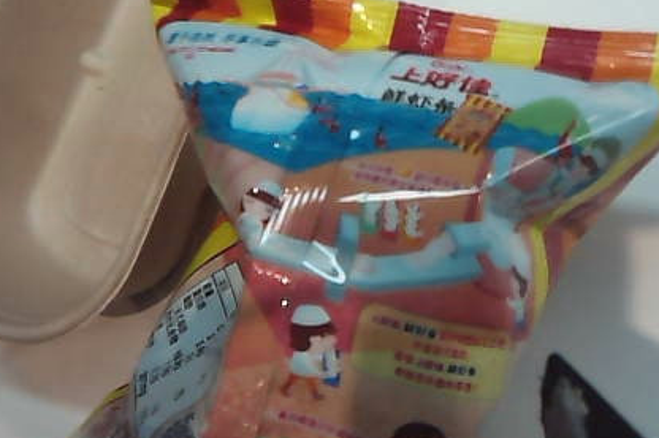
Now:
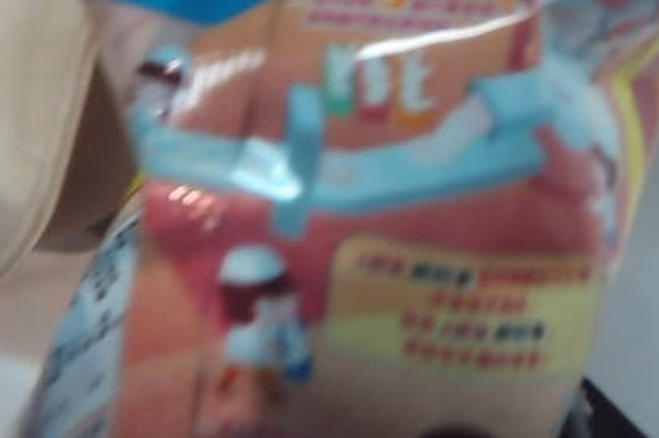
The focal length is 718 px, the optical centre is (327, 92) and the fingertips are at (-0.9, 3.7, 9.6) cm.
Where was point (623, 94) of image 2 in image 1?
[536, 238]
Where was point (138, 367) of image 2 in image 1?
[233, 371]
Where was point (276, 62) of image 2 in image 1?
[333, 199]
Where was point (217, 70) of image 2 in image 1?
[298, 199]
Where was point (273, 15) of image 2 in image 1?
[333, 170]
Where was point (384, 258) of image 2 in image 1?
[388, 318]
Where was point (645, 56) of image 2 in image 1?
[550, 218]
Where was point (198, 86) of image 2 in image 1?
[286, 207]
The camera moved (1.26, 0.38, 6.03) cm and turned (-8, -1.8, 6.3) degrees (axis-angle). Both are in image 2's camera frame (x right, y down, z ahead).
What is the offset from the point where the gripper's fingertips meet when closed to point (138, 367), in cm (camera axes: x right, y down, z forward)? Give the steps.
Match in image 1: (233, 371)
Lens distortion: small
Corrected for the turn = (233, 371) rotated by (8, 1.8, -6.3) degrees = (284, 267)
Disparity in x = 284 - 138 = 146 px
Pixels from centre = 284 - 327 = -43 px
Depth = (focal length * move right - pixels from centre * move ahead) / disparity = (718 * 1.26 - (-43) * 6.03) / 146 = (904.68 - (-259.29)) / 146 = 1163.97 / 146 = 8.0 cm
Right of the camera = (x - centre x) * depth / focal length = (138 - 327) * 8.0 / 718 = -2.1 cm
Down from the camera = (y - centre y) * depth / focal length = (367 - 92) * 8.0 / 718 = 3.1 cm
Offset = (right, down, depth) - fingertips = (-2.1, 3.1, 8.0) - (-0.9, 3.7, 9.6) = (-1.2, -0.6, -1.6) cm
Between the fingers? maybe
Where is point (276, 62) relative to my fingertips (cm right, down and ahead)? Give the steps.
Match in image 1: (333, 199)
Lens distortion: small
Corrected for the turn = (333, 199) rotated by (8, 1.8, -6.3) degrees = (361, 96)
Disparity in x = 361 - 276 = 85 px
Pixels from centre = 361 - 327 = 34 px
Depth = (focal length * move right - pixels from centre * move ahead) / disparity = (718 * 1.26 - 34 * 6.03) / 85 = (904.68 - 205.02) / 85 = 699.66 / 85 = 8.2 cm
Right of the camera = (x - centre x) * depth / focal length = (276 - 327) * 8.2 / 718 = -0.6 cm
Down from the camera = (y - centre y) * depth / focal length = (62 - 92) * 8.2 / 718 = -0.3 cm
Offset = (right, down, depth) - fingertips = (-0.6, -0.3, 8.2) - (-0.9, 3.7, 9.6) = (0.3, -4.0, -1.4) cm
Between the fingers? no
